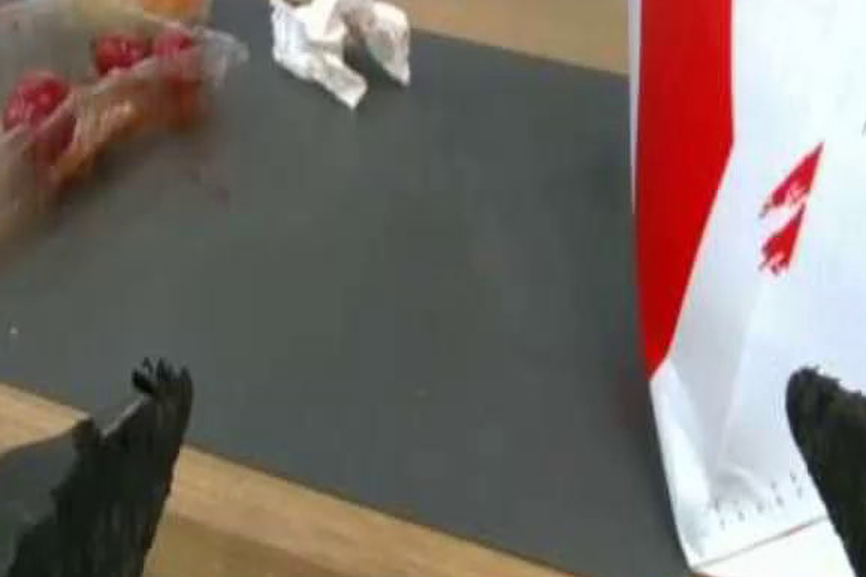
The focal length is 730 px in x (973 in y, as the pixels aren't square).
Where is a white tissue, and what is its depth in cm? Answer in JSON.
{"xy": [308, 32], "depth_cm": 40.8}
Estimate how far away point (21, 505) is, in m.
0.08
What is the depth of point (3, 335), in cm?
24.3
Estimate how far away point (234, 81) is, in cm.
41.7
